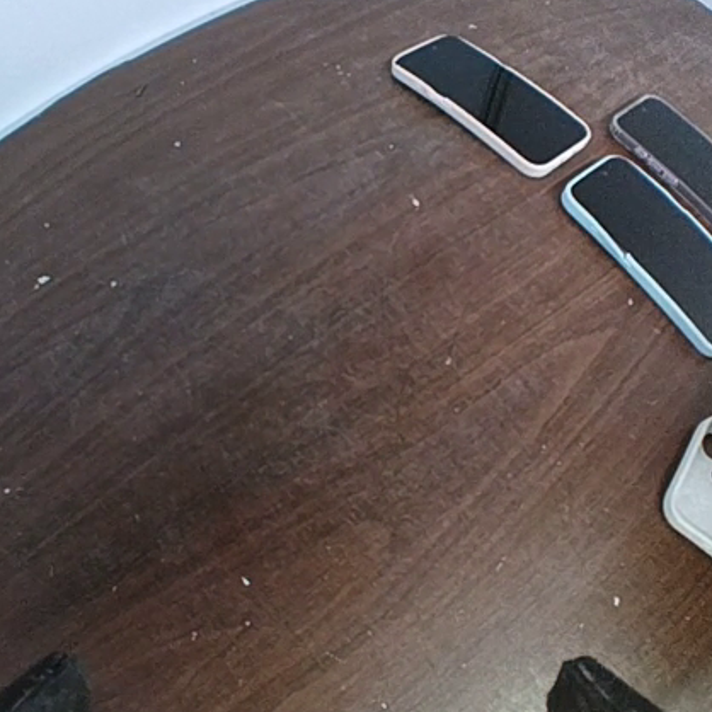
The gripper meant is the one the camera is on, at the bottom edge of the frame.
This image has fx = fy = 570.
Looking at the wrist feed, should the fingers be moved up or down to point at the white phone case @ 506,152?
up

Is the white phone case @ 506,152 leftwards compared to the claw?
No

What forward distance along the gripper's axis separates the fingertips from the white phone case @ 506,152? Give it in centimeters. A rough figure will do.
33

